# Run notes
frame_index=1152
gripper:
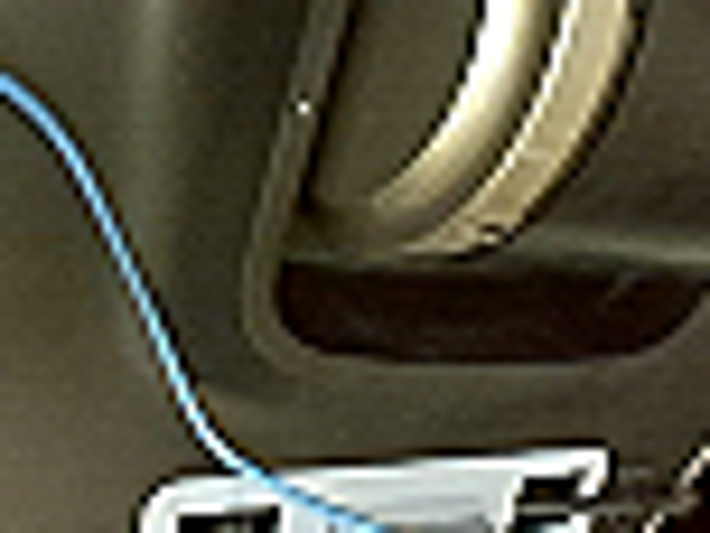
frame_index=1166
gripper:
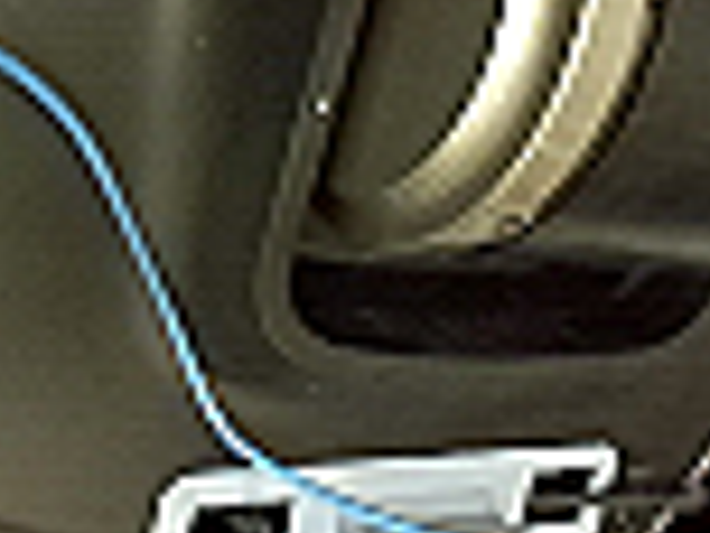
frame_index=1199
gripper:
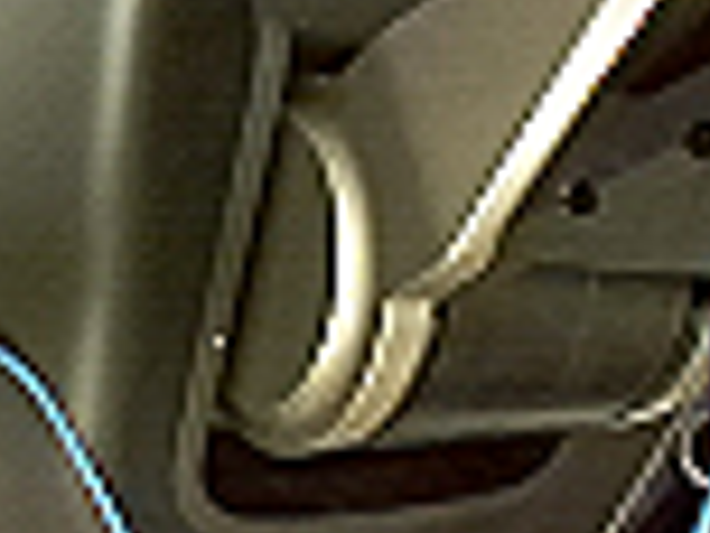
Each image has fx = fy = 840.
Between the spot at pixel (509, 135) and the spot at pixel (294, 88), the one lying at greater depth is the spot at pixel (294, 88).
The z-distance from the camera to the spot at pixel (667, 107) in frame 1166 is 20.1 cm.
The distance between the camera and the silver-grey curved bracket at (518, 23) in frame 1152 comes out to 18.3 cm.
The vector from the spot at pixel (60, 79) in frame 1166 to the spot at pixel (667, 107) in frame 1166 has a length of 15.0 cm.
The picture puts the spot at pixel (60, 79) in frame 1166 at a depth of 21.7 cm.
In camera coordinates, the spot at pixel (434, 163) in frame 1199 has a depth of 23.1 cm.
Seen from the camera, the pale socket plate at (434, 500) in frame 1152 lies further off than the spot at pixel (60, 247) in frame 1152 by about 11.3 cm.
